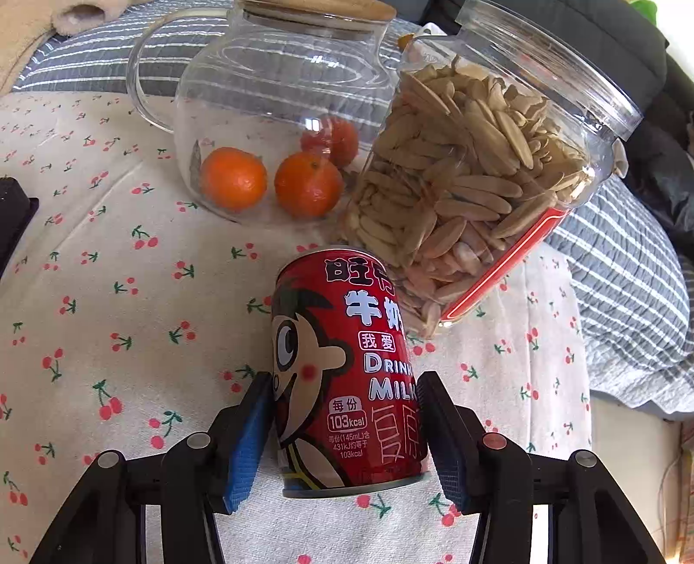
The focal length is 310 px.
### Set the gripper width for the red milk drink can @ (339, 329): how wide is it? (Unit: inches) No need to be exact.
2 inches

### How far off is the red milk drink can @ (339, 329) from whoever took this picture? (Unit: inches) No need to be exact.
4 inches

